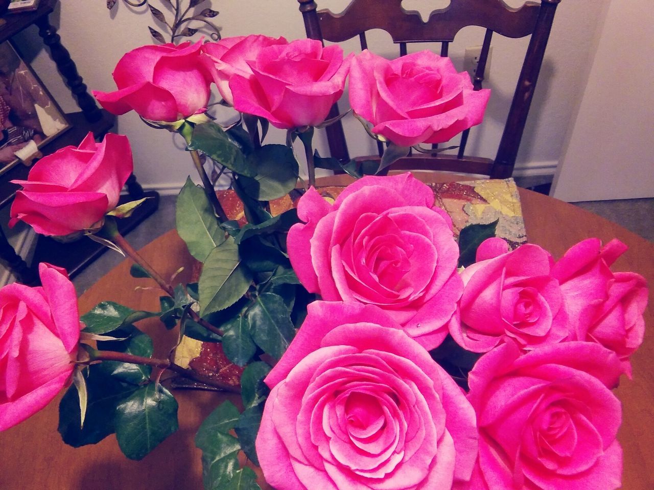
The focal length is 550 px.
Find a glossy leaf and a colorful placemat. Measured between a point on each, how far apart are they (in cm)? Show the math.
Glossy leaf: pixel (196, 221), depth ≈ 37.7 cm
Colorful placemat: pixel (445, 196), depth ≈ 64.5 cm
Gap in the image plane ≈ 23.3 cm
Depth gap = 64.5 - 37.7 = 26.8 cm
Distance = √(gap in the image plane² + depth gap²) = √(23.3² + 26.8²) = 35.5 cm
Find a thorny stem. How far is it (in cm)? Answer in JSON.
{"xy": [162, 366], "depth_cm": 35.0}
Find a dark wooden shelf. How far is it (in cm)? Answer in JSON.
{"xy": [87, 245], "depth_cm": 129.0}
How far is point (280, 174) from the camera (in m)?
0.350
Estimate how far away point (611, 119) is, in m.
1.066
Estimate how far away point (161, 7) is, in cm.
98.0
